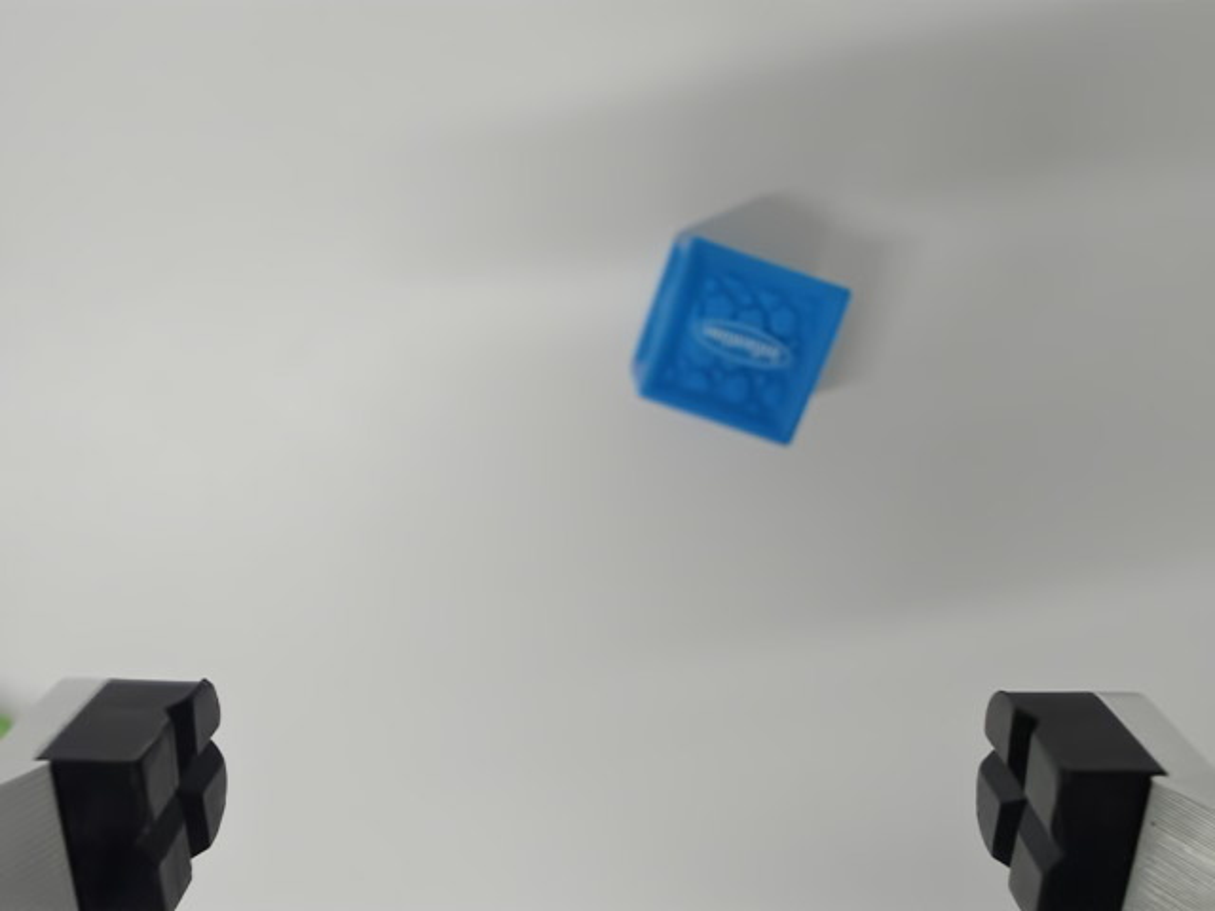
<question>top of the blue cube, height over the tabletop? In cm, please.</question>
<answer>Its top is 4.9 cm up.</answer>
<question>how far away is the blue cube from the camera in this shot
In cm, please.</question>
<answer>About 30.7 cm from the camera.</answer>
